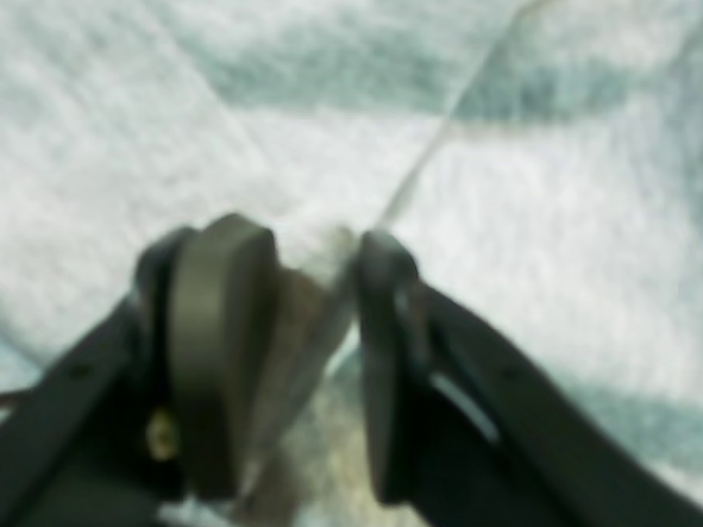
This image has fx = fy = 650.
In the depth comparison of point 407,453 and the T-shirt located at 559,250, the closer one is point 407,453.
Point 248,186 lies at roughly 134 mm from the camera.
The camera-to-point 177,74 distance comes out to 132 mm.
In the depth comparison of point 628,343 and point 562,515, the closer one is point 562,515.
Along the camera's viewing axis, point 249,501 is 135 mm out.
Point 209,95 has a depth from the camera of 133 mm.
